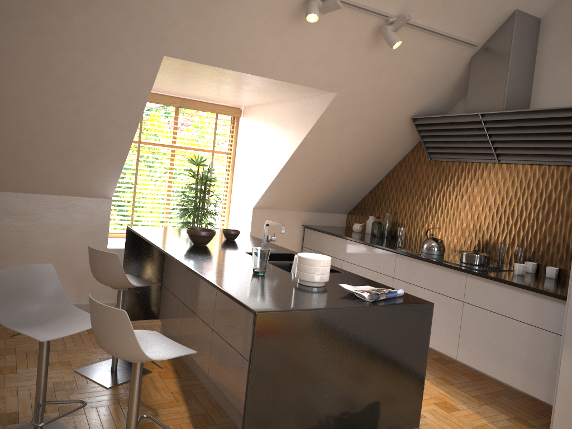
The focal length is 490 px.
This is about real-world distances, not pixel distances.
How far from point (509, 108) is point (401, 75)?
88 cm

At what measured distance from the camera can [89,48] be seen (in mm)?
3193

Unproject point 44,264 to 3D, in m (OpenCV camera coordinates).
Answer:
(-1.29, 0.38, 2.63)

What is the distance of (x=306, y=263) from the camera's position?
2531 millimetres

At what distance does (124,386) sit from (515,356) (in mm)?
2556

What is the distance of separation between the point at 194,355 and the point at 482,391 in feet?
7.14

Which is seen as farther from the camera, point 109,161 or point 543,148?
point 109,161

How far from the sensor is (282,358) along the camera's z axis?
2.06 meters

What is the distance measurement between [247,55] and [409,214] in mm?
2450

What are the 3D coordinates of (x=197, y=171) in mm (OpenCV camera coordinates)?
(-921, -232, 5147)

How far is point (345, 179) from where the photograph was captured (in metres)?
5.25

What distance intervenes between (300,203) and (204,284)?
7.35 ft

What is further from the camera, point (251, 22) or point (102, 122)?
point (102, 122)

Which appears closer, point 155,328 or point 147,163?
point 155,328

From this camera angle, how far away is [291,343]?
2.07m

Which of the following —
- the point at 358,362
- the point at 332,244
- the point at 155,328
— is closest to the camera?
the point at 358,362

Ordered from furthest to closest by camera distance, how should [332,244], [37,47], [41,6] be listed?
[332,244]
[37,47]
[41,6]

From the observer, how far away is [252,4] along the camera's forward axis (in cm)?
320

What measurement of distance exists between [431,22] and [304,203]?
2.43 meters

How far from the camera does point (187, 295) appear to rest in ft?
12.1

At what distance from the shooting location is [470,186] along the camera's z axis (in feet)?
14.4

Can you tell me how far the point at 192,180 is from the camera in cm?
566

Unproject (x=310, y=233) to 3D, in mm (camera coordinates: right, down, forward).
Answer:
(276, 447, 5487)
